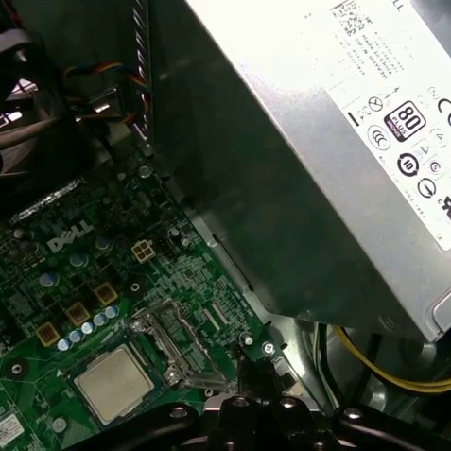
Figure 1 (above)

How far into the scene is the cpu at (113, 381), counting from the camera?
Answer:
20.5 cm.
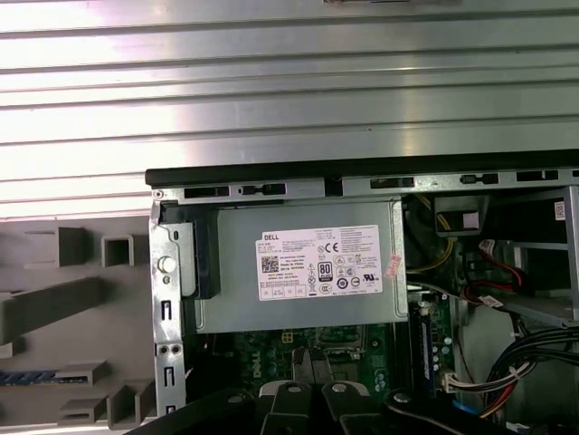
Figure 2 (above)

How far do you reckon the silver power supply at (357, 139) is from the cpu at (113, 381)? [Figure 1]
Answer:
18.0 cm.
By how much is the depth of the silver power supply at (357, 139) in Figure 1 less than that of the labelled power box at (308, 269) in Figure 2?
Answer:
12.1 cm.
